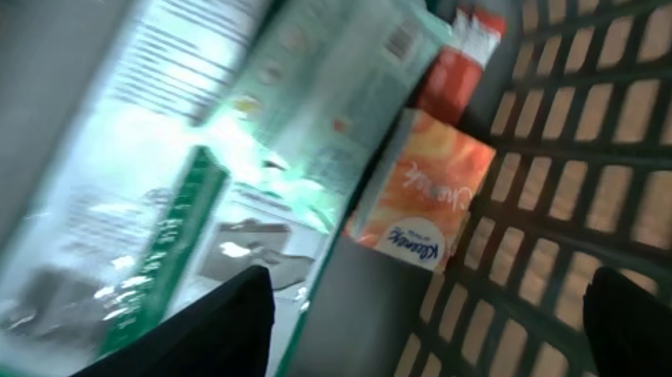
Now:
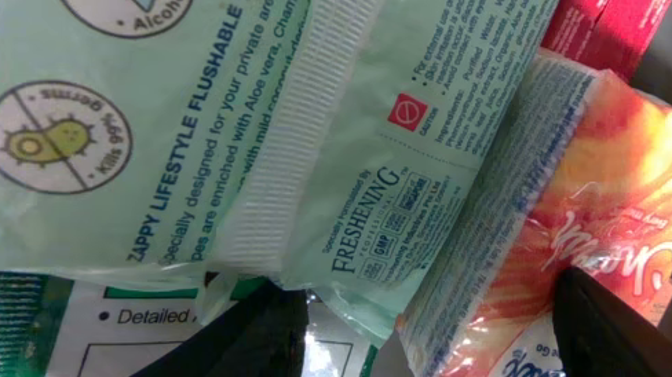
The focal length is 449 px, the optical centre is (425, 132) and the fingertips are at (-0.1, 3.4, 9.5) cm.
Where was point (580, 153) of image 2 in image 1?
[413, 139]
